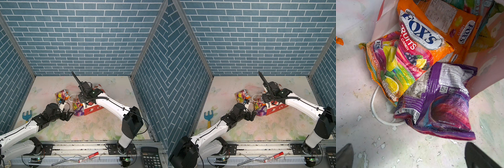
| hand lateral shift for the purple packet seen at (438, 101) | 0.047m to the right. |
| fingertip plane to the purple packet seen at (438, 101) | 0.081m. |
